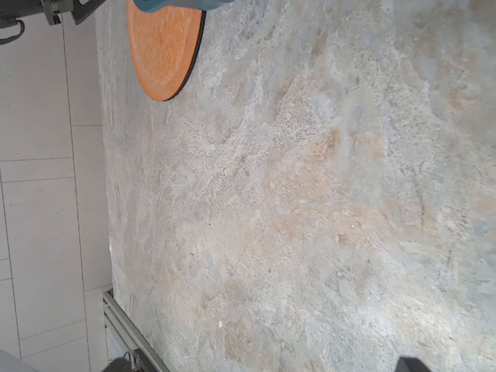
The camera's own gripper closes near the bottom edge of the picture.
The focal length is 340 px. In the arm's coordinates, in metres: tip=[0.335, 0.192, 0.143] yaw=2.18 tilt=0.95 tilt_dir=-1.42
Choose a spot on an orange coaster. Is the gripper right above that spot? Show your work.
Orange coaster: at (163, 33)
Spot straight below the gripper: (463, 266)
Gap right in the picture ≈ -0.332 m
Gap up in the picture ≈ 0.177 m
Picture right, in the arm's axes = (cos(yaw), sin(yaw)) = (cos(2.18), sin(2.18)) = (-0.572, 0.820)
Picture up, in the arm's axes = (-sin(yaw), cos(yaw)) = (-0.820, -0.572)
Move = gap right × picture right + gap up × picture up = -0.332 × (-0.572, 0.820) + 0.177 × (-0.820, -0.572) = (0.045, -0.373) m
Goal = tip + move = (0.335, 0.192) + (0.045, -0.373) = (0.380, -0.181) m
Length of the move = √(0.045² + (-0.373)²) = 0.376 m
Lined up (within 0.02 m)? 0.376 ≥ 0.02, so no
